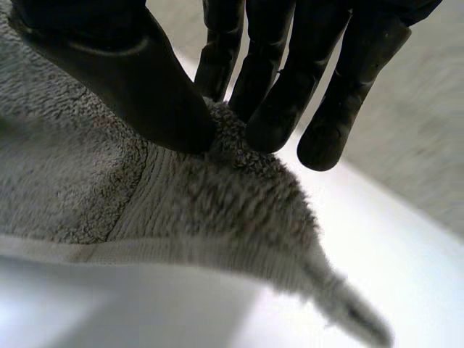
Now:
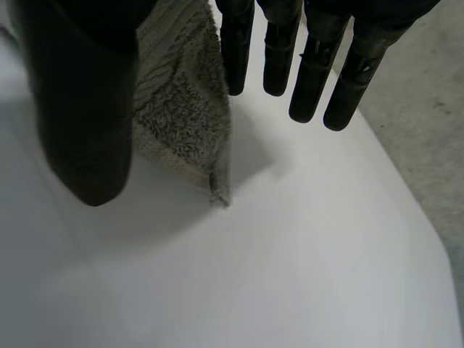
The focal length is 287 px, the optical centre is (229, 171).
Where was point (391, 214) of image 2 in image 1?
[434, 256]
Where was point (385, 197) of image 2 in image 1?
[421, 243]
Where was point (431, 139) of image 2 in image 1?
[428, 177]
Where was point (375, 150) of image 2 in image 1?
[392, 202]
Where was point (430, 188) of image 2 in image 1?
[448, 214]
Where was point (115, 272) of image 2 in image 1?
out of view
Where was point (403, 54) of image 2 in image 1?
[376, 125]
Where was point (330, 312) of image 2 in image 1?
out of view
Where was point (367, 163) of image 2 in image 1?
[394, 221]
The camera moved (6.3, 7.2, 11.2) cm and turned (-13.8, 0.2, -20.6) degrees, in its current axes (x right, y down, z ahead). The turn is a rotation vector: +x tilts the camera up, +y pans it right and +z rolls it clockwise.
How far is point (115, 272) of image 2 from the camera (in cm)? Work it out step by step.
In image 1: out of view, so can't triangulate
Depth by eye ≈ 9.6 cm
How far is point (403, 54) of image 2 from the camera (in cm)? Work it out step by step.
In image 1: (376, 125)
Lens distortion: small
Without the rotation = (376, 125) rotated by (13.8, -0.2, 20.6) degrees = (401, 111)
Parallax in y = 111 − 54 = 57 px
Pixels from centre = 111 − 171 = -60 px
Depth = (focal length × move down − pixels from centre × move ahead) / parallax = (287 × 7.2 − (-60) × 11.2) / 57 = (2066.4 − (-672)) / 57 = 2738.4 / 57 = 48.0 cm
